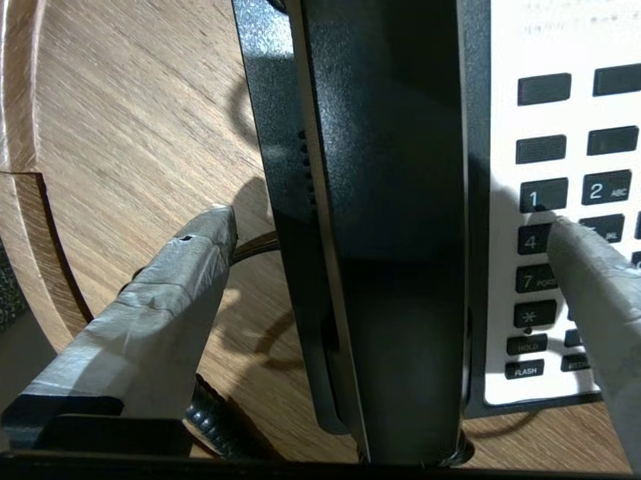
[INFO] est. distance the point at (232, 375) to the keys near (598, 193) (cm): 17.6
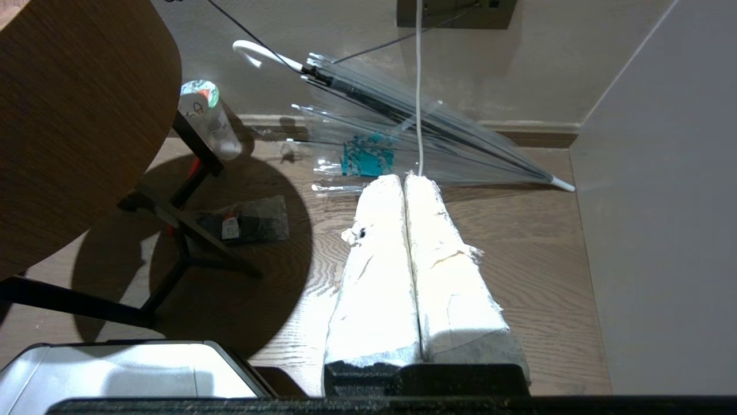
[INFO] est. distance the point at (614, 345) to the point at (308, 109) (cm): 69.5
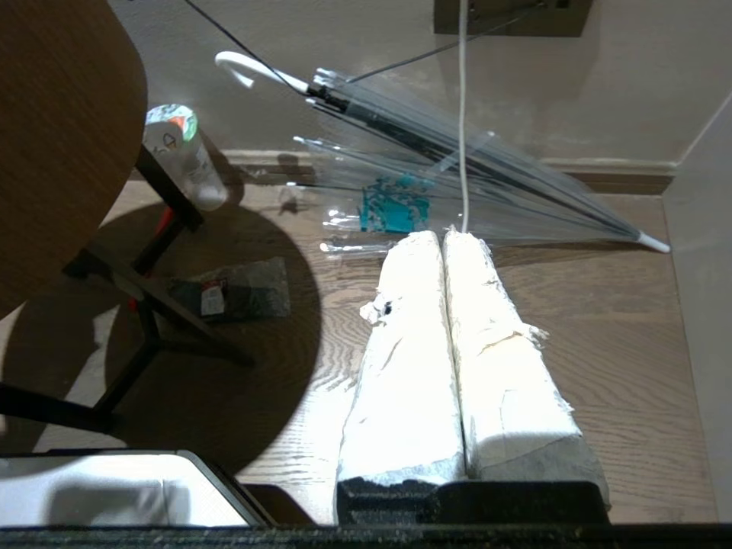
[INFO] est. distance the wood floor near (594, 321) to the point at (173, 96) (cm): 72.5
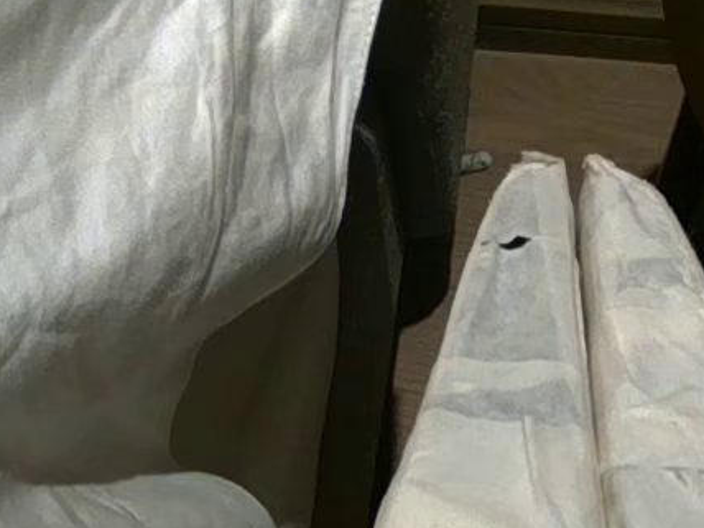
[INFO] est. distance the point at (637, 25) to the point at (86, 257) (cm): 70.5
